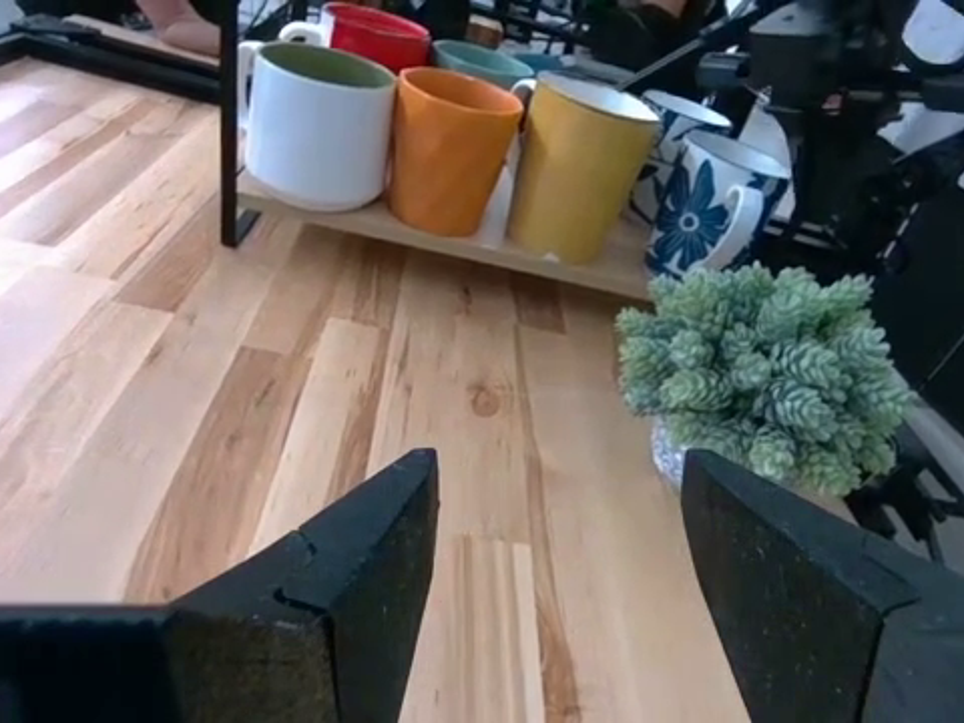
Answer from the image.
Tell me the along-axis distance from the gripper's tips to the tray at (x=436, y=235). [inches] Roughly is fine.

Roughly 16 inches.

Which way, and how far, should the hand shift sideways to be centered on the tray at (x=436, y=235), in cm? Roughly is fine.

7 centimeters to the left, approximately.

